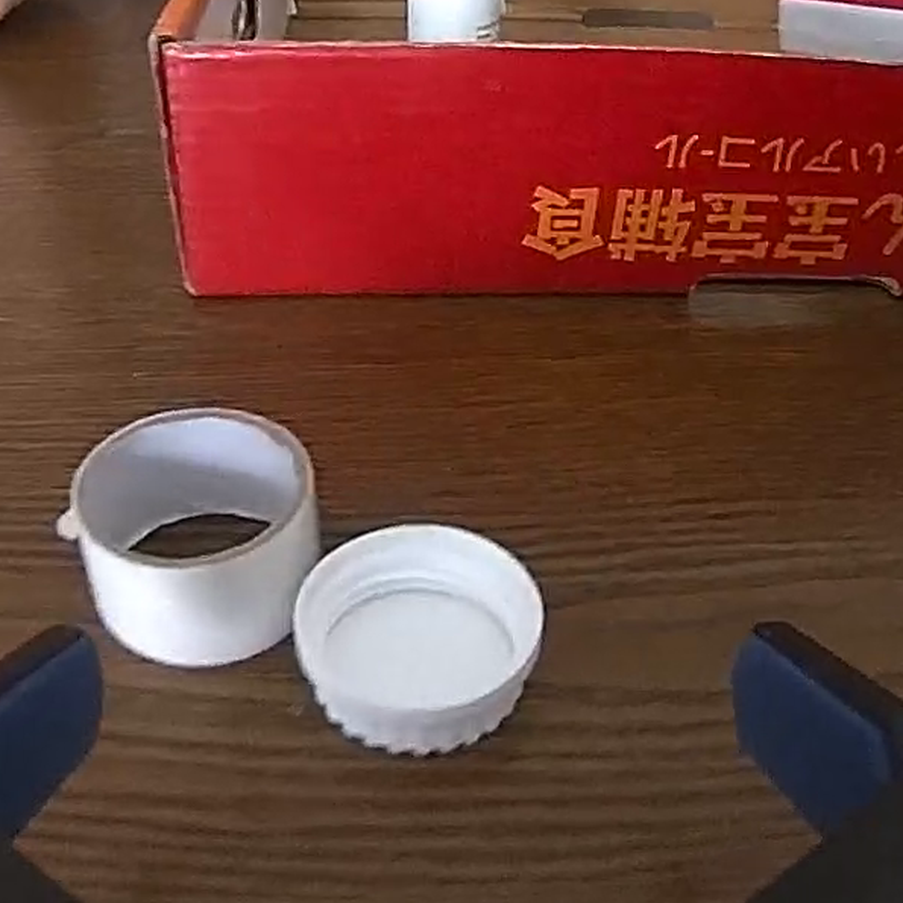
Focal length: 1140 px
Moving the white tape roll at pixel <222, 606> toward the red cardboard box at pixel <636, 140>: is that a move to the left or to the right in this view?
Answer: right
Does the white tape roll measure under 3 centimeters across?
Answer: No
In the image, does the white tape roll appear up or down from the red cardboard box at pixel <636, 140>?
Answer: down
